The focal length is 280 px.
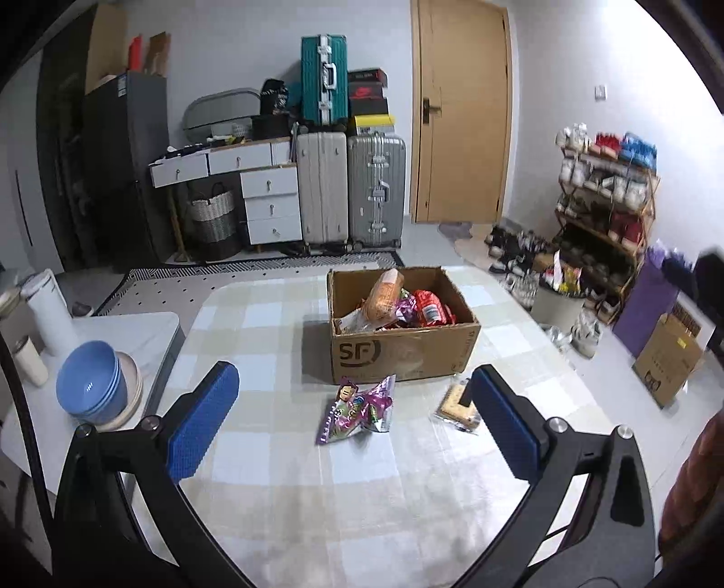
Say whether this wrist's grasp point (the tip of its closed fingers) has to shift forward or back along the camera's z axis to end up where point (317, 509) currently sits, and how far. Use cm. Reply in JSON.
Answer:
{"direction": "forward", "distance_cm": 12.0}

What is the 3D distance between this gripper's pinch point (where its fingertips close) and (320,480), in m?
0.267

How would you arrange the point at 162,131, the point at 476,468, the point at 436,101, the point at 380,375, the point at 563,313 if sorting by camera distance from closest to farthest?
the point at 476,468 < the point at 380,375 < the point at 563,313 < the point at 162,131 < the point at 436,101

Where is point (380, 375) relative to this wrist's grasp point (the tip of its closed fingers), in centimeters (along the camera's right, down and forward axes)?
(3.8, 10.8, 29.4)

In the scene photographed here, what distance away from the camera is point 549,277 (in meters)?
1.168

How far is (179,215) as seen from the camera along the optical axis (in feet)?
5.985

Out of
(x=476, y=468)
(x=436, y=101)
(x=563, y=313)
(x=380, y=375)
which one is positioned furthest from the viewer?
(x=436, y=101)

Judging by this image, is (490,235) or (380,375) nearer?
(380,375)

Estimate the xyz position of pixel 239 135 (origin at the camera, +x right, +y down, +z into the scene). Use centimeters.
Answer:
(-93.6, -120.0, 182.4)

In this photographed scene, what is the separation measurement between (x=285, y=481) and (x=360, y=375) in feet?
0.665

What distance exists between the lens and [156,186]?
5.154ft

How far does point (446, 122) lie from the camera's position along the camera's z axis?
2114mm

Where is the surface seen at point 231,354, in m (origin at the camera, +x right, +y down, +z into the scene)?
(-0.244, 0.133, 0.489)

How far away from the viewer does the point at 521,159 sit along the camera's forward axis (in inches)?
91.96

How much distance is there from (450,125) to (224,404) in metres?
2.705

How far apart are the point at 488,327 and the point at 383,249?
62.99 inches

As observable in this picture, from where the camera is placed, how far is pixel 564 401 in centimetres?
35.0

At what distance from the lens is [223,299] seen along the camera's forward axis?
0.655 meters

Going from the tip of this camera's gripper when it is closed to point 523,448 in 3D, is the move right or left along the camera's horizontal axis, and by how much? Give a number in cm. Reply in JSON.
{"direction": "right", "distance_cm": 5.2}

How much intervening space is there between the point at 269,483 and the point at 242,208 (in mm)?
2014

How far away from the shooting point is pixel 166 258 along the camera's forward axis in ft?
6.006

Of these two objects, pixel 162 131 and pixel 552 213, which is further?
pixel 552 213

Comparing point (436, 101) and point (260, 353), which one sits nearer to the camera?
point (260, 353)

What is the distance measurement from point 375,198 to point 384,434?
1707 mm

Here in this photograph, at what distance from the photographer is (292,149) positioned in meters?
1.647

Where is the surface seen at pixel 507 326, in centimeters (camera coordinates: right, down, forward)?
(32.6, 8.8, 53.6)

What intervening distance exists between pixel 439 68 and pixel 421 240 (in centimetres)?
164.6
